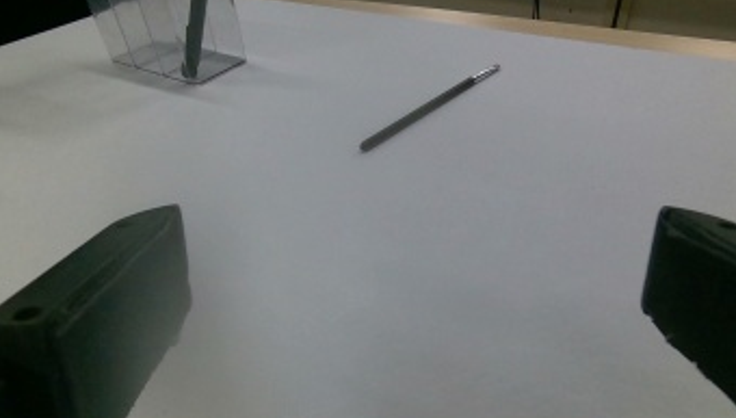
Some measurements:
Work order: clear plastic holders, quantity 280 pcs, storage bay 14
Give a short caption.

Gripper facing a slim dark stick on a white table

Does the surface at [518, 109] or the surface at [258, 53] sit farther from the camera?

The surface at [258, 53].

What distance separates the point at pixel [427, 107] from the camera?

12.2 in.

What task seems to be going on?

Possibly picking up the thin stick-like object

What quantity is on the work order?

280 pcs

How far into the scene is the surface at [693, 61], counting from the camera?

13.4 in.

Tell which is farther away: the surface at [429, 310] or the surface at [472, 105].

The surface at [472, 105].

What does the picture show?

A gripper's two dark fingers frame a white tabletop with a thin dark stick-like object lying on it and a clear container holding another dark item behind.

